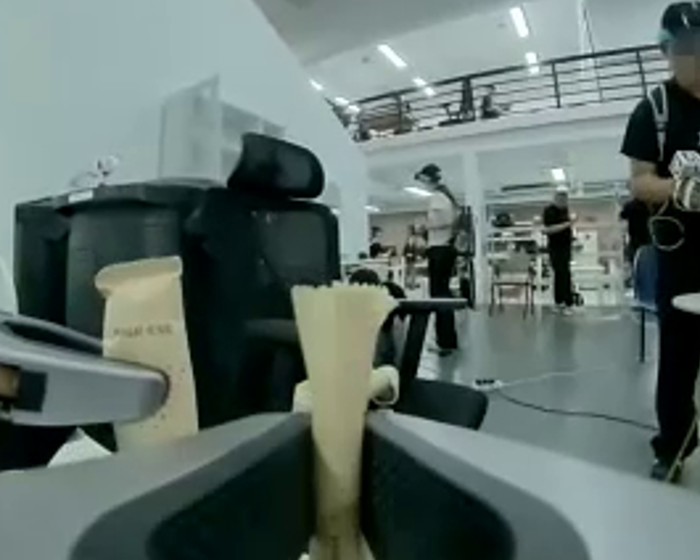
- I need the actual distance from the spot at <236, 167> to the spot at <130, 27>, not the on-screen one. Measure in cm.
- 188 cm.
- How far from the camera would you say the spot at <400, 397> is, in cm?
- 101 cm.
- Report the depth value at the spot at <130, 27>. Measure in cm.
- 198 cm.
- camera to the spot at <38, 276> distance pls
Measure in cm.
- 130 cm.
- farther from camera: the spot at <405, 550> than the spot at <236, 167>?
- No.
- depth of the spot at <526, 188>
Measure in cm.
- 510 cm.
